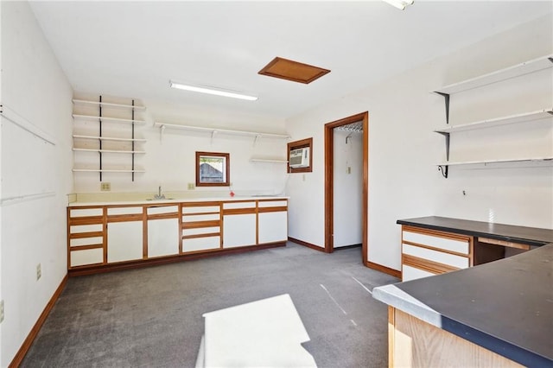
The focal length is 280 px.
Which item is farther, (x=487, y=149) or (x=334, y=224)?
(x=334, y=224)

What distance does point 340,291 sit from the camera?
2.96m

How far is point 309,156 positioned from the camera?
507cm

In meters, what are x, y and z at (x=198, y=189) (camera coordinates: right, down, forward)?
(-1.38, 0.10, 4.93)

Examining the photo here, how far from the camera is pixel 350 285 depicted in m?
3.13

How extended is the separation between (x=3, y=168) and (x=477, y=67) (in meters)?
3.79

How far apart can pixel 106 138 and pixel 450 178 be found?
441cm

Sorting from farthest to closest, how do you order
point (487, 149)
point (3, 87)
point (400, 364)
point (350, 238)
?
point (350, 238), point (487, 149), point (3, 87), point (400, 364)

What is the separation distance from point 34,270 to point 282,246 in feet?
11.5

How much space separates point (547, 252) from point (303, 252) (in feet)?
11.6

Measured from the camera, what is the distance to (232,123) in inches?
207

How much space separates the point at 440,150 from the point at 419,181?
1.34ft

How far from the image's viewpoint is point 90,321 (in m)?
2.35

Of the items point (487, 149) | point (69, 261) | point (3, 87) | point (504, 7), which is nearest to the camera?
point (3, 87)

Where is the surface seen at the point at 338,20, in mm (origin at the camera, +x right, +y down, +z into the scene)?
(512, -1358, 2326)

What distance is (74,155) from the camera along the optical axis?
13.3 ft

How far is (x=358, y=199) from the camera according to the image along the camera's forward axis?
5.12 meters

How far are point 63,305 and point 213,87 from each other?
2.98 m

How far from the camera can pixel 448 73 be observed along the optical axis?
9.51 ft

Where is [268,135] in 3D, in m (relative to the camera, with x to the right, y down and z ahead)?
(-0.16, -0.95, 5.45)

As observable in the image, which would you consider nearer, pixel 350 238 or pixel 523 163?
pixel 523 163

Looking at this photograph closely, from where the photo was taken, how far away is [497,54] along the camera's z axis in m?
2.53

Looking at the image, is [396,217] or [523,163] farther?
[396,217]
